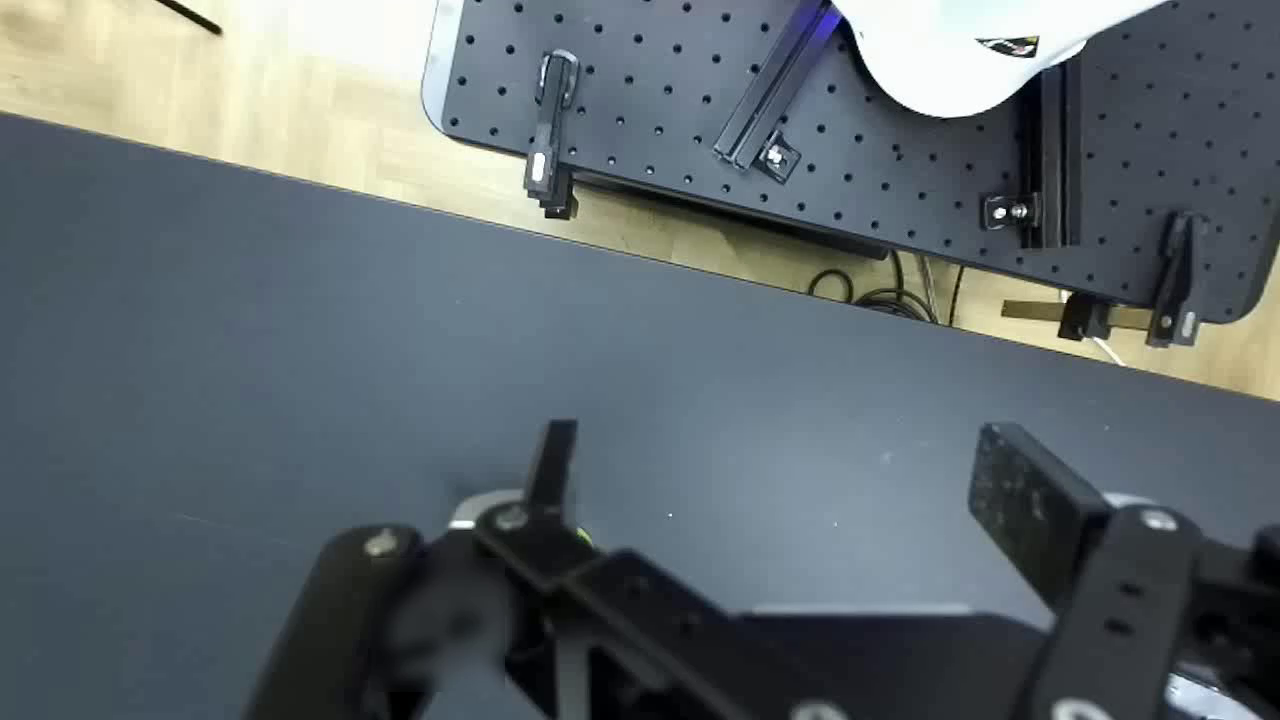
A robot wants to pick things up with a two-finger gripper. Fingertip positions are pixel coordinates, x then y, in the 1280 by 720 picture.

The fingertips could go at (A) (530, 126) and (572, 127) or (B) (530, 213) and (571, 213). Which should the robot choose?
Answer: A

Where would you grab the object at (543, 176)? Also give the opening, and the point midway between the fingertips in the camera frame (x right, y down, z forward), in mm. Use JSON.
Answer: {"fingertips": [[526, 121], [575, 129]], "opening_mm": 37, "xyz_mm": [-69, -178, 550]}

